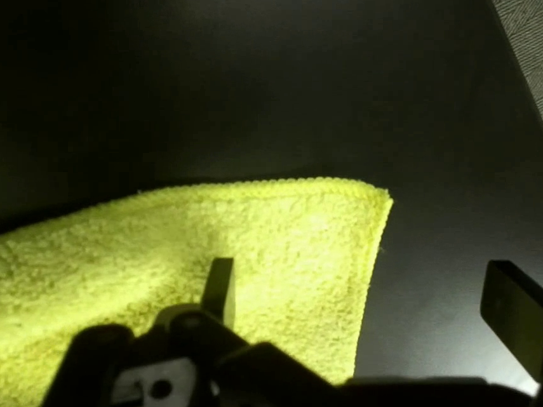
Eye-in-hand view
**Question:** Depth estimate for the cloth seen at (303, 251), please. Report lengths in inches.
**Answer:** 6.8 in.

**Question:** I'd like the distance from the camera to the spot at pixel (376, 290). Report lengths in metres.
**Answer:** 0.198 m.

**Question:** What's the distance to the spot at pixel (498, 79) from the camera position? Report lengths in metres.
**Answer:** 0.190 m.

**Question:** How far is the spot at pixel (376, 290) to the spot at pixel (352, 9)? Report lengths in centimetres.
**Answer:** 11.1 cm.

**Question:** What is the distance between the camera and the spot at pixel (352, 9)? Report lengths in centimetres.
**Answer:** 16.0 cm.

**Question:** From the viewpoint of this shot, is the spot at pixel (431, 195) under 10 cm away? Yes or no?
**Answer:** No.

